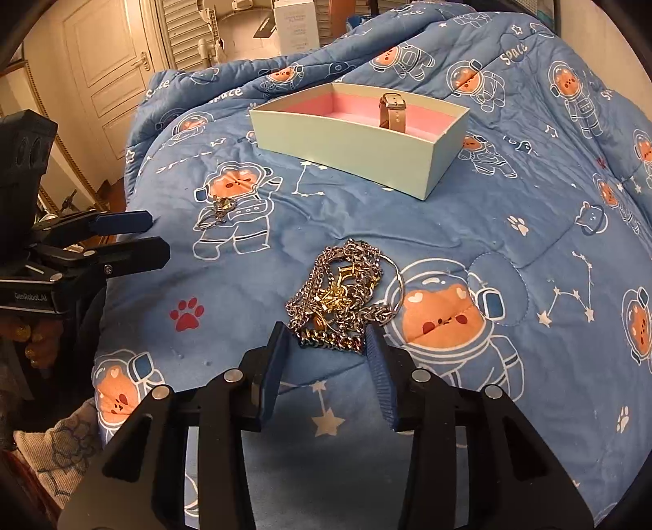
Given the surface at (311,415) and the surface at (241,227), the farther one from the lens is the surface at (241,227).
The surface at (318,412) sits 9.6 cm from the camera.
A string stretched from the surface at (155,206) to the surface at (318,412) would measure 22.8 cm.
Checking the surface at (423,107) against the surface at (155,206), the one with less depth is the surface at (155,206).
